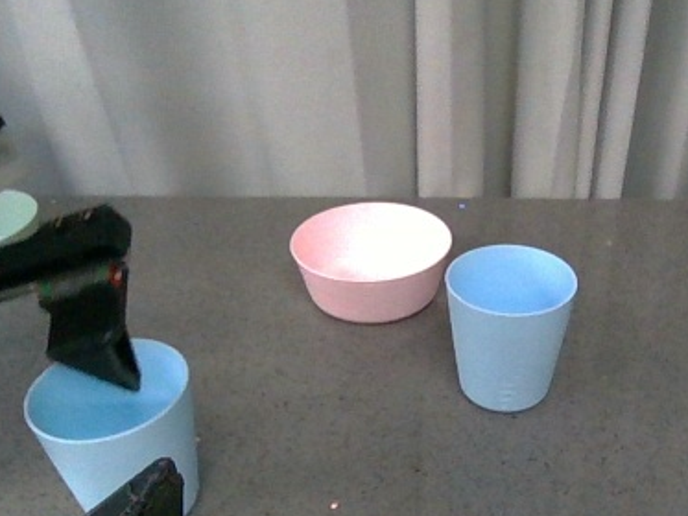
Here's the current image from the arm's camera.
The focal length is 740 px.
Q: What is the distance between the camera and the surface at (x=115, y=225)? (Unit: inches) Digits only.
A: 12.6
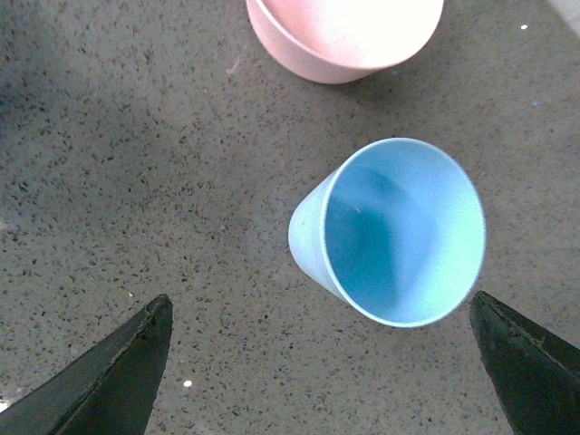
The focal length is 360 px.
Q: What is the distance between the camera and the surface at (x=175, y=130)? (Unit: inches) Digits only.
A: 7.9
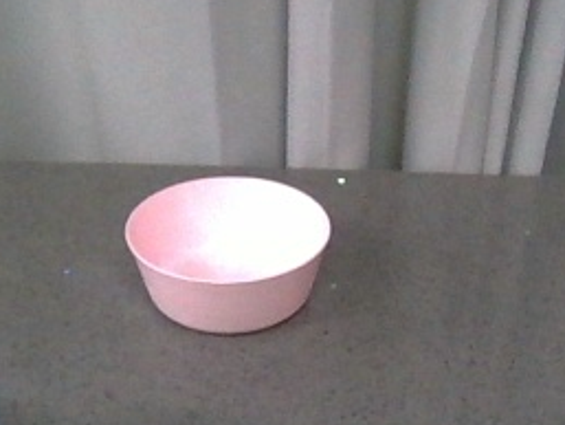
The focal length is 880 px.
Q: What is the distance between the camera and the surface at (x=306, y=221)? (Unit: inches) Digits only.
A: 21.3
